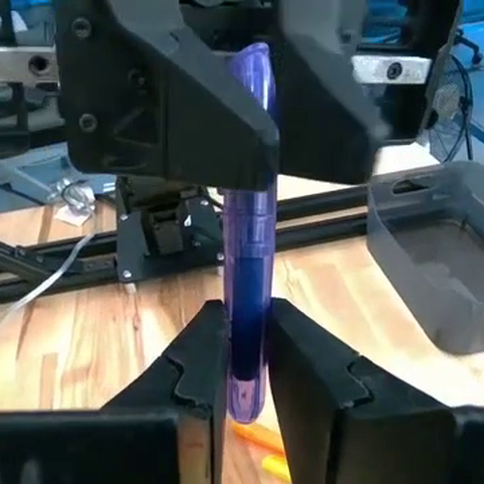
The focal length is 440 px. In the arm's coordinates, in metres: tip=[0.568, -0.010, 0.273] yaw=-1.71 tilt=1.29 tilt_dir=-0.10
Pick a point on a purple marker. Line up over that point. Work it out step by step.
Purple marker: at (249, 206)
Going straight down, the gripper lands at: (250, 316)
Gap right in the image ≈ 0.003 m
Gap up in the image ≈ 0.001 m
Image right, in the arm's axes = (cos(yaw), sin(yaw)) = (cos(-1.71), sin(-1.71)) = (-0.139, -0.990)
Image up, in the arm's axes = (-sin(yaw), cos(yaw)) = (0.990, -0.139)
Move = gap right · image right + gap up · image up = 0.003 · (-0.139, -0.990) + 0.001 · (0.990, -0.139) = (0.001, -0.003) m
Goal = tip + move = (0.568, -0.010) + (0.001, -0.003) = (0.569, -0.013) m
Distance to move = √(0.001² + (-0.003)²) = 0.003 m
Lined up before the move (within 0.02 m)? 0.003 < 0.02, so yes
